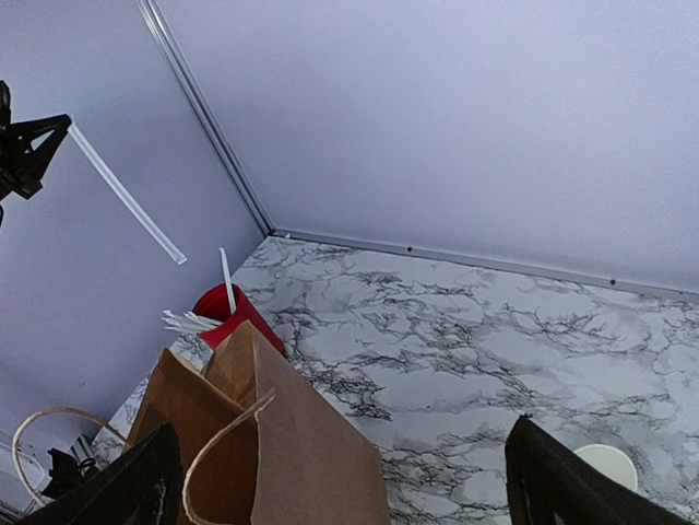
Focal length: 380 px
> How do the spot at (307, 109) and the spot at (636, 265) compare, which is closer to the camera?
the spot at (636, 265)
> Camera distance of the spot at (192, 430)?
around 0.227 m
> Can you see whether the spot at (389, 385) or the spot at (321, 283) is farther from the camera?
the spot at (321, 283)
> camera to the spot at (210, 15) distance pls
around 0.613 m
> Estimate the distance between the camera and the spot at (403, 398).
around 0.523 m
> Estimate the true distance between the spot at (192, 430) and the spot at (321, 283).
around 0.559 m
